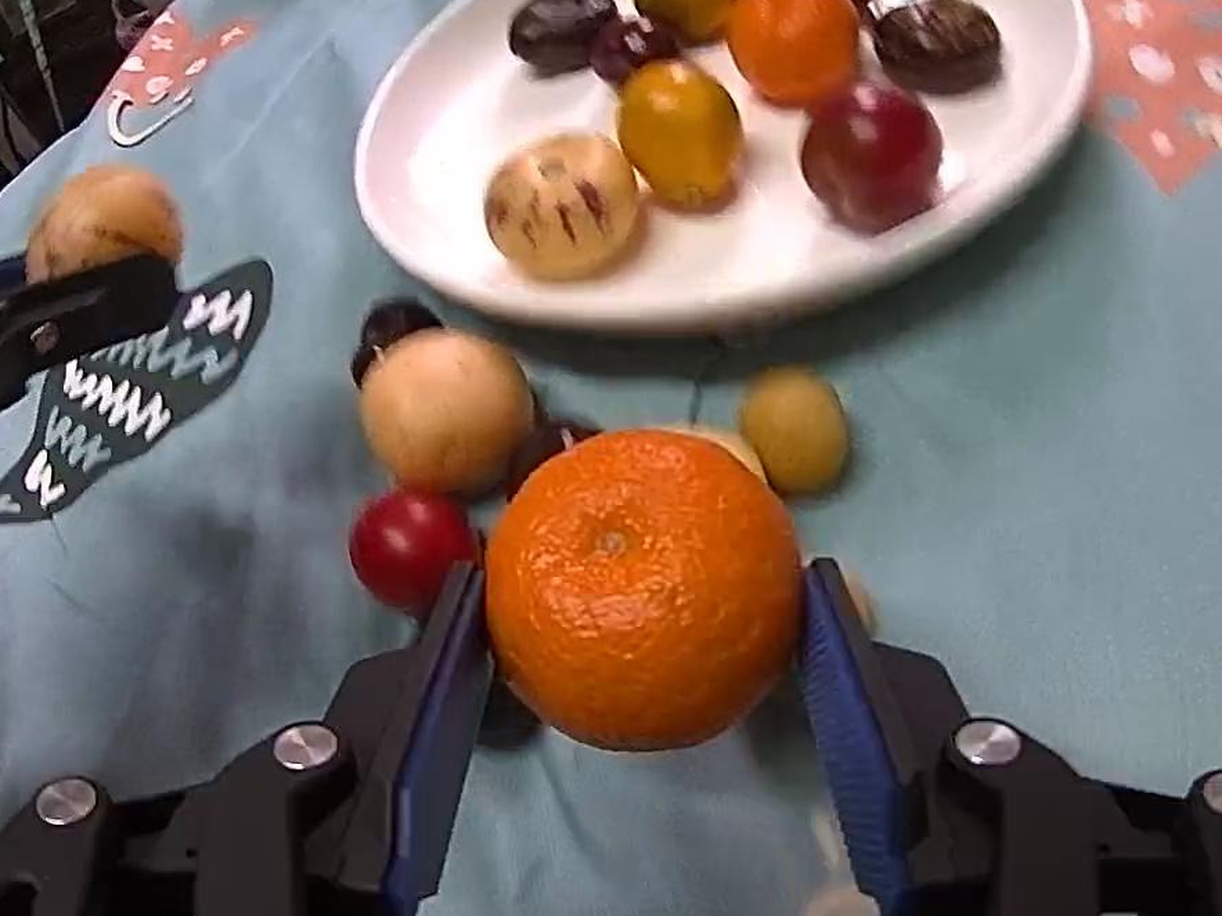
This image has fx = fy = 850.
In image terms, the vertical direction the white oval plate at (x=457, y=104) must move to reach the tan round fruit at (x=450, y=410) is down.
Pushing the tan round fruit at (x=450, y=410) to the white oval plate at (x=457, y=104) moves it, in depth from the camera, farther
